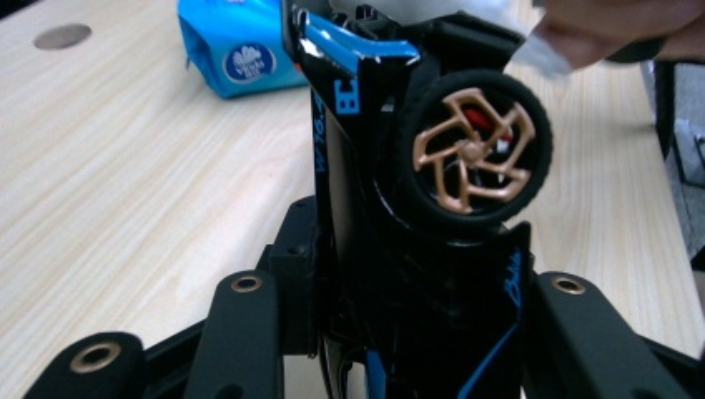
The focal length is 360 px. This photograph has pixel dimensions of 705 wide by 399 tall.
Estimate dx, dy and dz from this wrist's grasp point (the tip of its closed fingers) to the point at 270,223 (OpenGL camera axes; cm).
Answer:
(-5.7, -0.6, -9.6)

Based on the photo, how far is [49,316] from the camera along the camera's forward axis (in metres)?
0.176

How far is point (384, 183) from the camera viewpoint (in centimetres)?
6.6

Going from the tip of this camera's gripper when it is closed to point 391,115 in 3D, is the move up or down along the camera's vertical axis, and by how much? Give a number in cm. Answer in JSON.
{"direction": "up", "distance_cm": 2.2}

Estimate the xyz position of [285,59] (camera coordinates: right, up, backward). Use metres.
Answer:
(-0.048, 0.100, -0.256)

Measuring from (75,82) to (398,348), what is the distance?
350mm

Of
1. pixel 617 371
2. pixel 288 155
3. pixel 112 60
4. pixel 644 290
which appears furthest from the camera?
pixel 112 60

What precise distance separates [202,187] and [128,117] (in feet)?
0.325

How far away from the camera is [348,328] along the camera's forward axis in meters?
0.081

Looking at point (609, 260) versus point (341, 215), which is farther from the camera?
point (609, 260)

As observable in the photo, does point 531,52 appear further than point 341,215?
Yes

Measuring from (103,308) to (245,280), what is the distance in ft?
0.499

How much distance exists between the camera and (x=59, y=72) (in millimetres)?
304

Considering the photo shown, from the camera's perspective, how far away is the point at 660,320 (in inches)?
6.85

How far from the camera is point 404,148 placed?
0.203ft

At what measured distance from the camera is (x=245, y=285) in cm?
7.3

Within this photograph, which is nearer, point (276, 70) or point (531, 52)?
point (531, 52)

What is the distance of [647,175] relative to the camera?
9.08 inches

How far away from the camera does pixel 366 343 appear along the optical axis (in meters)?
0.073

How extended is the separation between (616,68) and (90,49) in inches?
18.25

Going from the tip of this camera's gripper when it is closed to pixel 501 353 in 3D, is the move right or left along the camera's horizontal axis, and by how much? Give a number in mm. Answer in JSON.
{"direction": "right", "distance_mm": 19}

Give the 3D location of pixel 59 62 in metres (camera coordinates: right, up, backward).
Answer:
(-0.257, 0.120, -0.314)

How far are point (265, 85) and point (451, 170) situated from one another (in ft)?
0.783

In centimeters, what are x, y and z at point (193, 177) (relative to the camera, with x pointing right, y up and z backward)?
(-10.2, 1.5, -23.2)

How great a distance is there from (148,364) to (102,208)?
195 mm

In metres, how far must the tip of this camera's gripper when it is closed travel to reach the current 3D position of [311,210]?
0.028

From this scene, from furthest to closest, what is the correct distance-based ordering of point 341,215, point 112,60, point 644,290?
point 112,60
point 644,290
point 341,215
